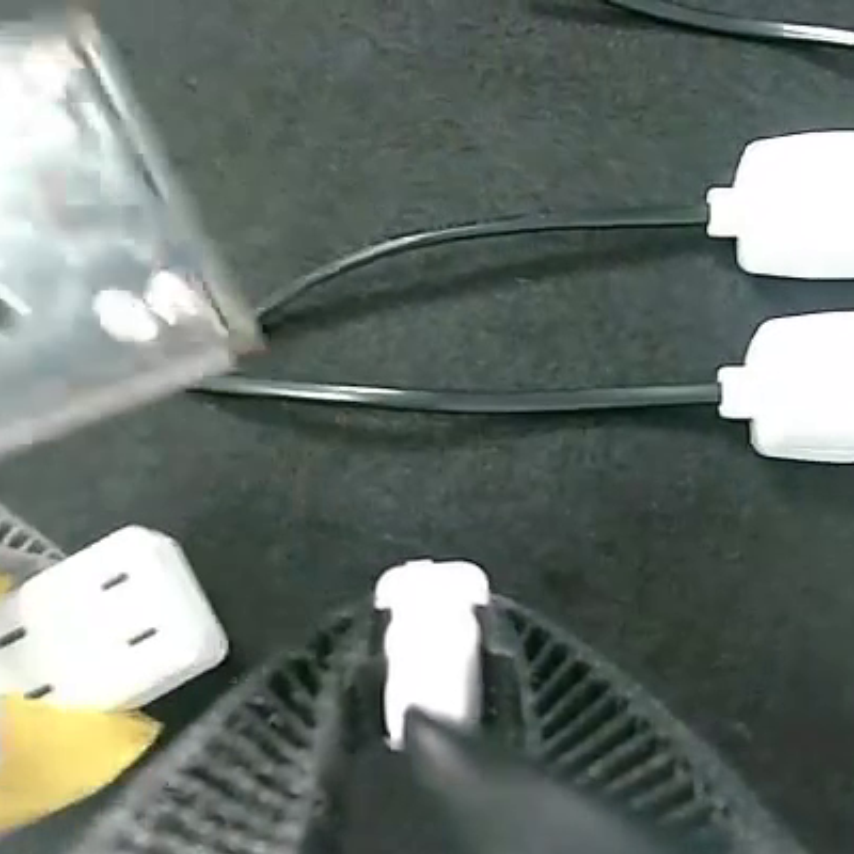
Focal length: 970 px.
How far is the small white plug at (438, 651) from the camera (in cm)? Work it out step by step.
Actual span ≈ 1.2 cm
Edges: (388, 656), (479, 647)
Span in pixels = √((479 − 388)² + (656 − 647)²) = 91 px
Depth = focal length × actual span ÷ span in pixels = 970 × 1.2 ÷ 91 = 12.8 cm
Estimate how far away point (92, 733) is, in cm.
17.2
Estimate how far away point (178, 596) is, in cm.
18.8
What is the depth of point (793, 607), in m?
0.207
